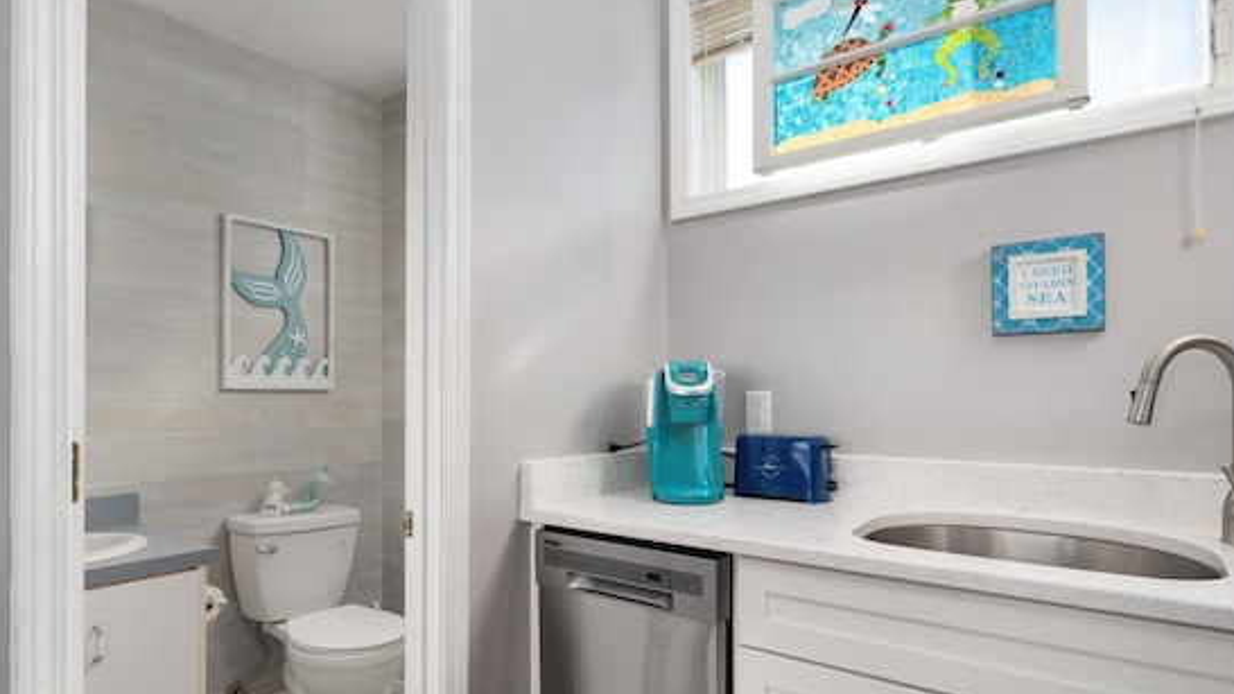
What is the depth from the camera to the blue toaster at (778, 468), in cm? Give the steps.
Opposite edges: (734, 466), (832, 469)
Physical size across the view ≈ 24.7 cm
Size in the image = √((832 − 734)² + (469 − 466)²) = 98 px
Focal length ≈ 690 px
Depth = focal length × physical size ÷ size in the image = 690 × 24.7 ÷ 98 = 173.9 cm
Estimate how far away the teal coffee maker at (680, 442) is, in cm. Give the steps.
Opposite edges: (682, 360), (688, 505)
Physical size across the view ≈ 35.1 cm
Size in the image = √((688 − 682)² + (505 − 360)²) = 145 px
Depth = focal length × physical size ÷ size in the image = 690 × 35.1 ÷ 145 = 167.0 cm
